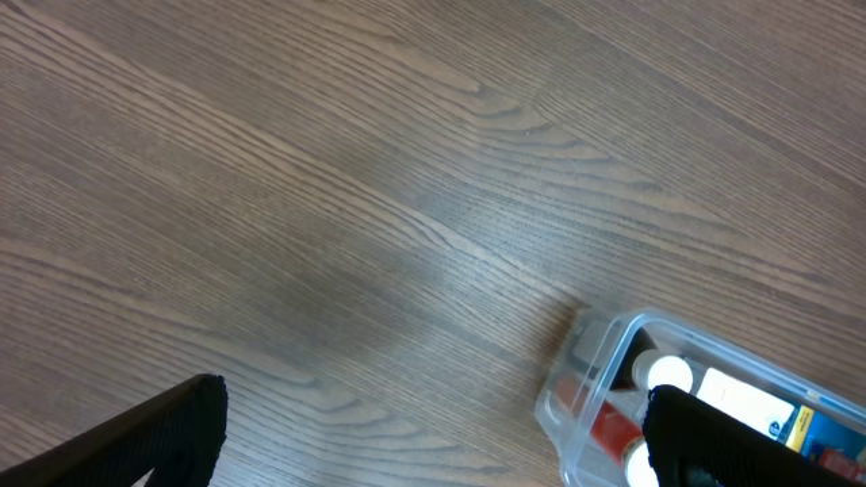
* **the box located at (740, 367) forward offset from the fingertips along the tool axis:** 24 cm
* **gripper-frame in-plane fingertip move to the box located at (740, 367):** right by 28 cm, down by 20 cm
